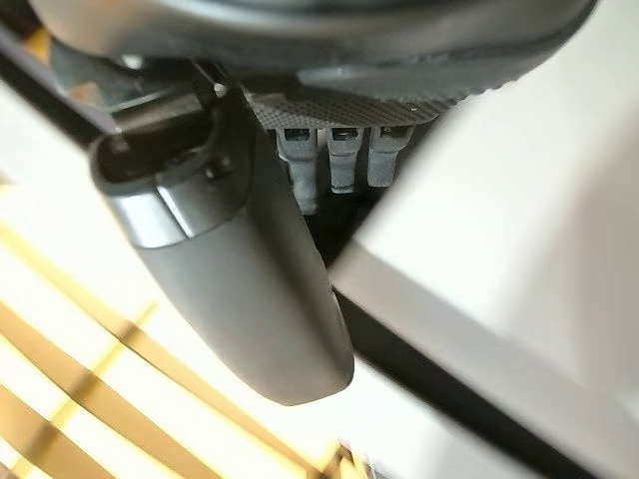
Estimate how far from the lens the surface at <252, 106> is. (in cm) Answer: approx. 6.3 cm
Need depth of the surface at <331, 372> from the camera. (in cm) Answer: approx. 9.9 cm
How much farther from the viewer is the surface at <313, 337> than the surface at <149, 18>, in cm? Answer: approx. 4.4 cm
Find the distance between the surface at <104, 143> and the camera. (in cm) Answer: approx. 5.5 cm
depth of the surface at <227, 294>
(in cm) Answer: approx. 6.8 cm
